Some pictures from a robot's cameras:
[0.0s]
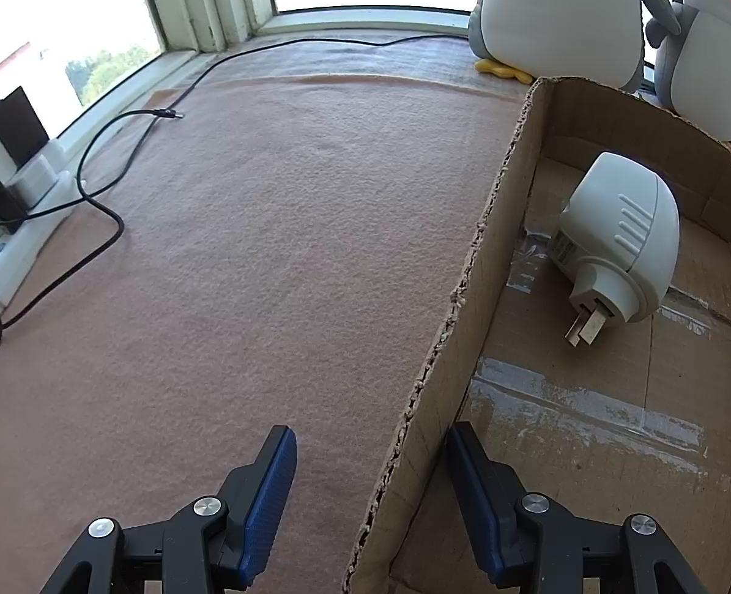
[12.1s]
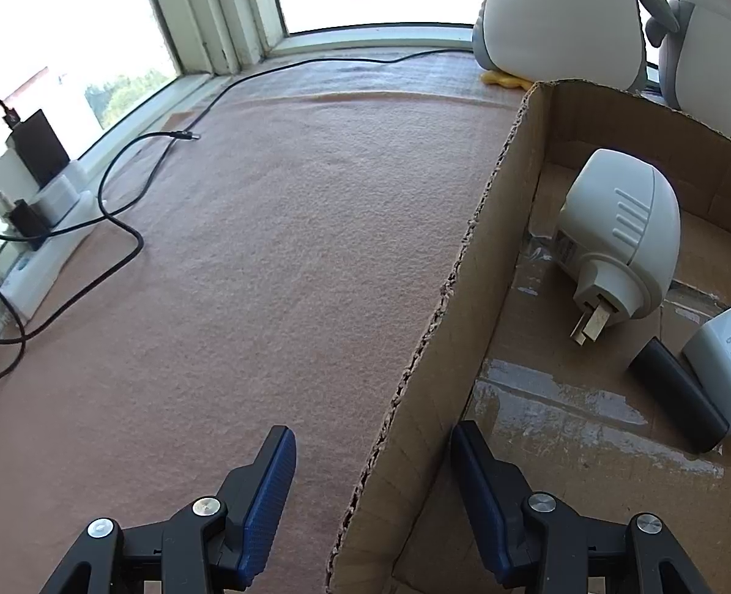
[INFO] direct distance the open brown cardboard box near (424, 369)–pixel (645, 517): 6.5 cm.
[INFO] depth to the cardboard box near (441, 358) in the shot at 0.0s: 8.3 cm.
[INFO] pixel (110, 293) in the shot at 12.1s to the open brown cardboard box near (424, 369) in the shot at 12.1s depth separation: 12.3 cm.
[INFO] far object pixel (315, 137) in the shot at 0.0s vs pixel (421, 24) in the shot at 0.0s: Pixel (421, 24) in the shot at 0.0s.
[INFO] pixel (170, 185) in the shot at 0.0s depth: 22.8 cm.
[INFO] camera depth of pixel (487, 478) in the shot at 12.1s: 8.2 cm.
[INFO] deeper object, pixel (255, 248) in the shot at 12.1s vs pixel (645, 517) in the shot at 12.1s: Pixel (255, 248) in the shot at 12.1s.
